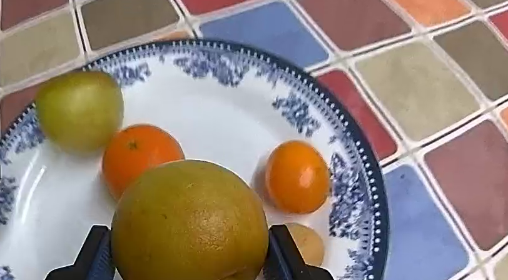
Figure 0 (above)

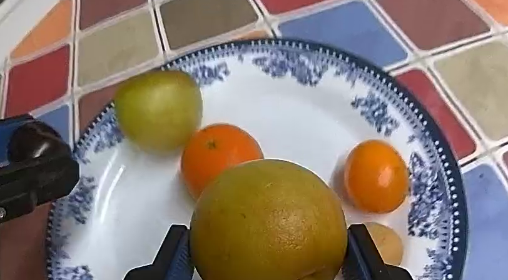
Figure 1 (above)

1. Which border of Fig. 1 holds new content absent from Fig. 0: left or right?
Left.
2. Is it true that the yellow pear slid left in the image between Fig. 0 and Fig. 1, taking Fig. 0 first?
No.
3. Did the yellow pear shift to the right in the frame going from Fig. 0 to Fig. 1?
Yes.
